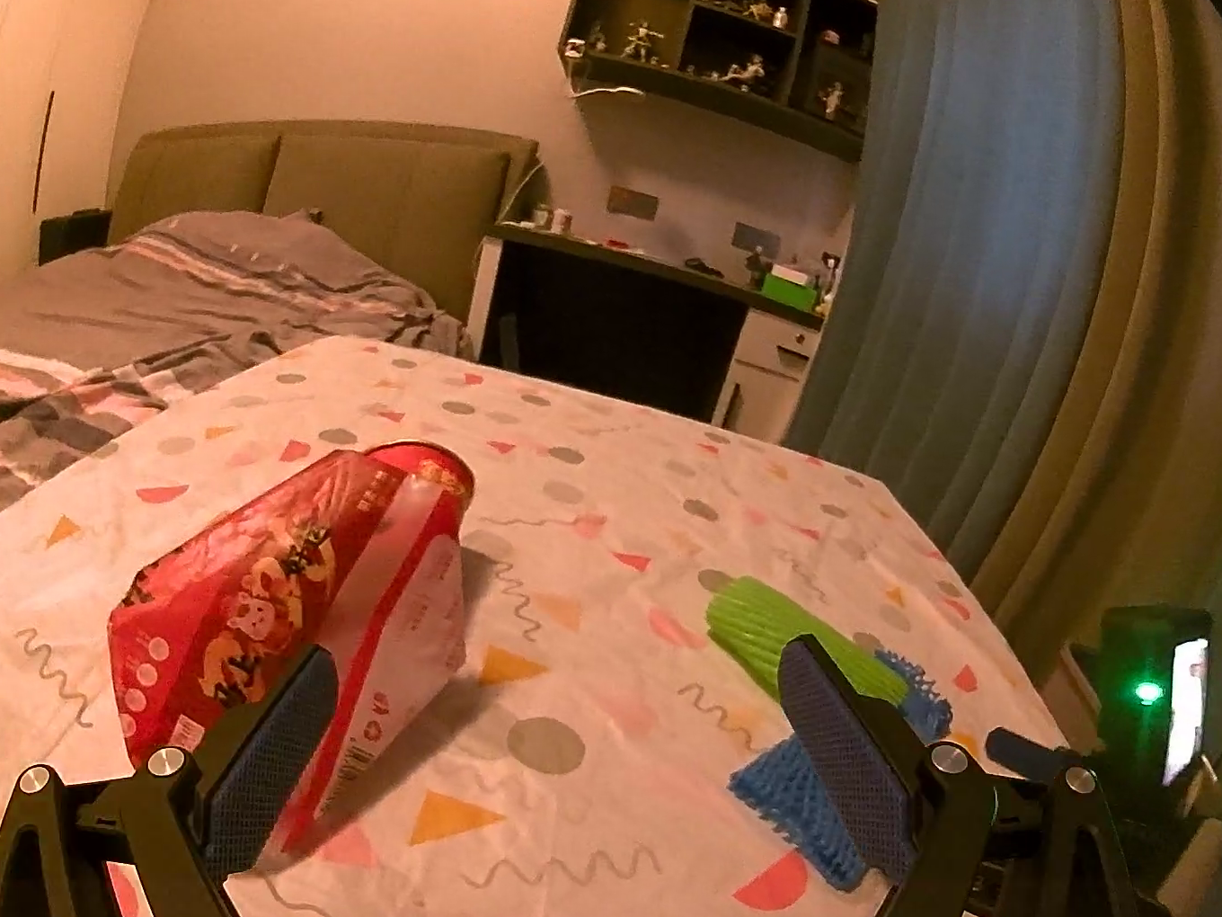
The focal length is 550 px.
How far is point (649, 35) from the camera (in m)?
1.350
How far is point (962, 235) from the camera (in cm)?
69.9
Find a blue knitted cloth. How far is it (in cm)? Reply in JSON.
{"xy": [782, 786], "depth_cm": 20.9}
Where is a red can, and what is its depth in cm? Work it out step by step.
Pixel: (418, 457)
Edge pixels: (394, 441), (472, 498)
Span in pixels = √((472 - 394)² + (498 - 441)²) = 97 px
Physical span ≈ 5.4 cm
Depth = focal length × physical span / span in pixels = 550 × 5.4 / 97 = 30.6 cm
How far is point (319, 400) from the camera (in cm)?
47.8
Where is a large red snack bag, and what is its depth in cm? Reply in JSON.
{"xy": [348, 558], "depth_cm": 18.9}
